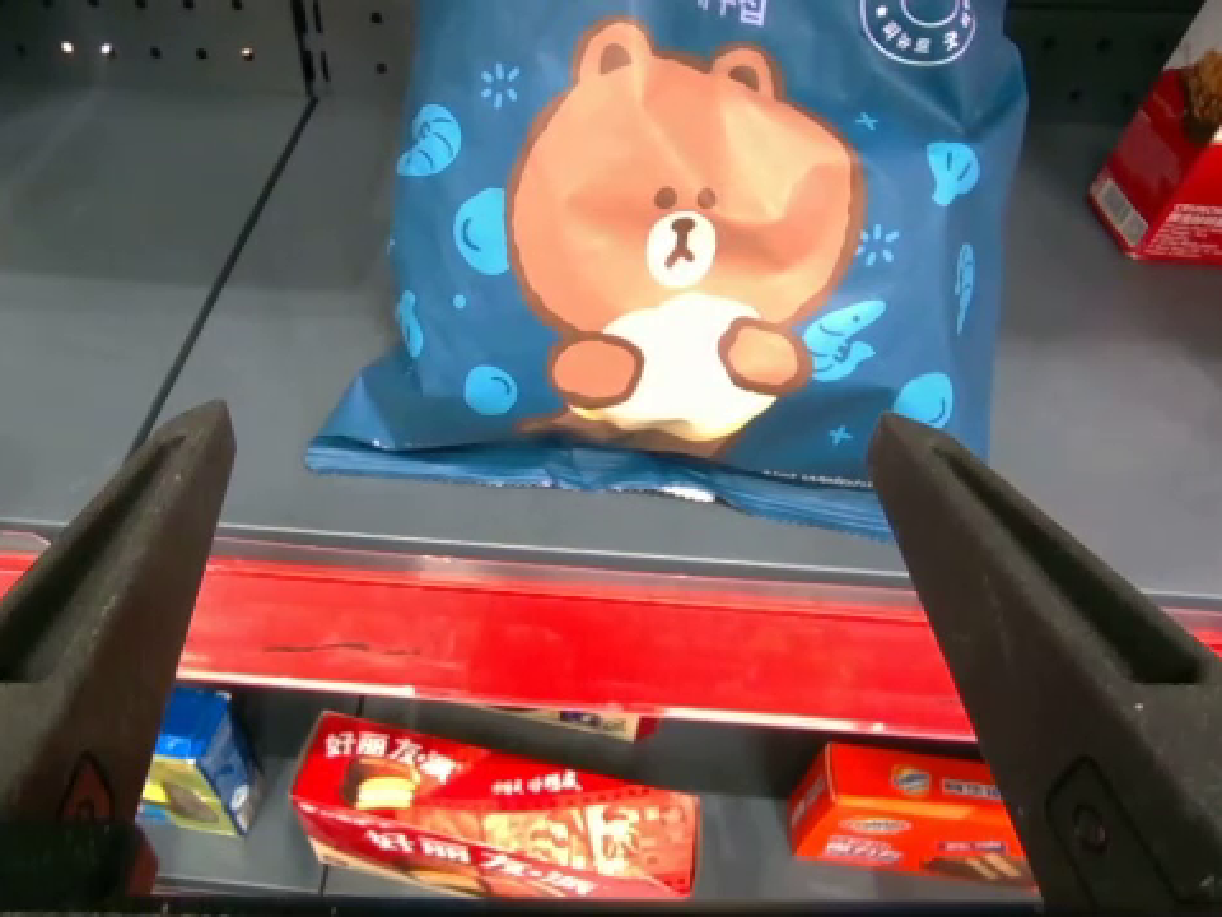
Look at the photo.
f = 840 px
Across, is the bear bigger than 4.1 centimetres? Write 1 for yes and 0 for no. 1
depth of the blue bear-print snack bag 17.6 centimetres
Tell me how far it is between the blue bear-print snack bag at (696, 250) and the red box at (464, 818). 36.9 centimetres
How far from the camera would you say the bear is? 17.2 centimetres
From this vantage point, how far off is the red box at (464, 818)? 45.2 centimetres
